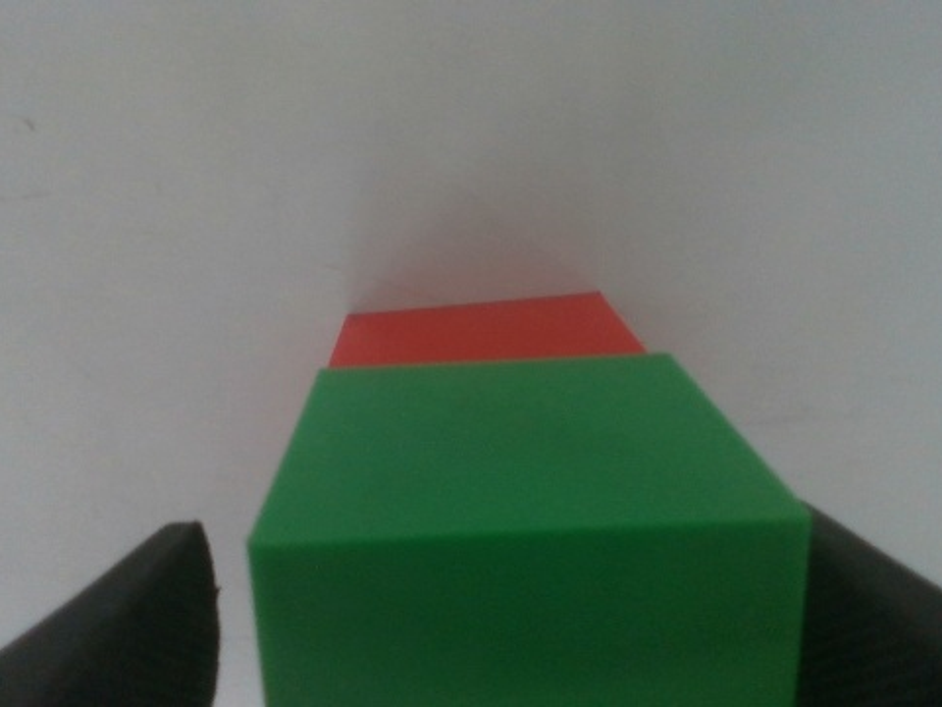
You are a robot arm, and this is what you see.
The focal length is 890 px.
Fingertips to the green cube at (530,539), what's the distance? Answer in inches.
1.5 in from the fingertips.

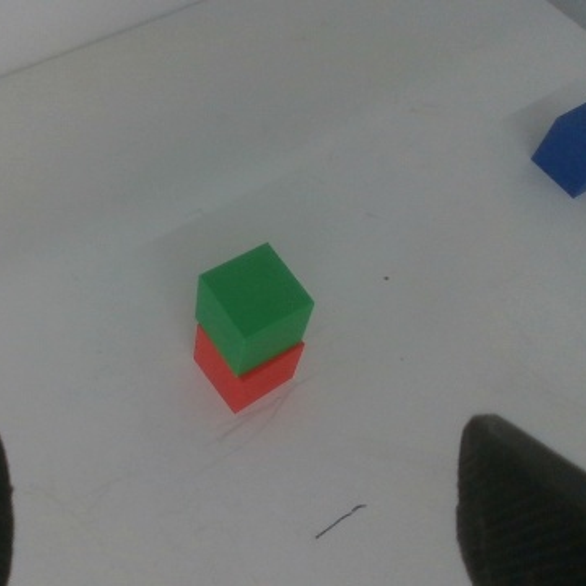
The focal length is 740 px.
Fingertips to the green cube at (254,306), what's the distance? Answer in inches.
11.8 in from the fingertips.

